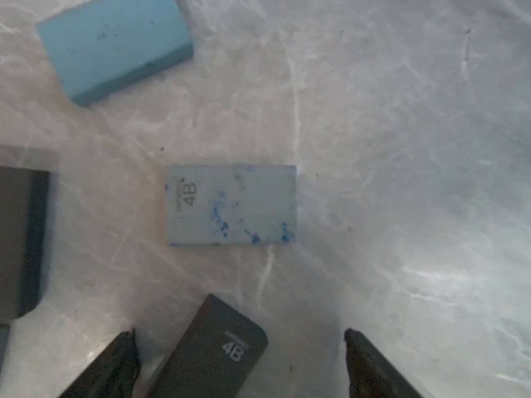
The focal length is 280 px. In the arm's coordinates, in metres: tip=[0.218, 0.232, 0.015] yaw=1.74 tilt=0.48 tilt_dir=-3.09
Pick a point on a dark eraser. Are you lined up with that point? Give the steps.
Dark eraser: pixel (201, 371)
Spot straight below the gripper: (242, 347)
Error right in the picture ≈ -0.014 m
Error up in the picture ≈ -0.006 m
Picture right, in the arm's axes = (cos(yaw), sin(yaw)) = (cos(1.74), sin(1.74)) = (-0.168, 0.986)
Picture up, in the arm's axes = (-sin(yaw), cos(yaw)) = (-0.986, -0.168)
Move = error right * picture right + error up * picture up = -0.014 * (-0.168, 0.986) + (-0.006) * (-0.986, -0.168) = (0.008, -0.013) m
Goal = tip + move = (0.218, 0.232) + (0.008, -0.013) = (0.226, 0.219) m
Length of the move = sqrt(0.008^2 + (-0.013)^2) = 0.015 m
Lined up (within 0.02 m)? 0.015 < 0.02, so yes
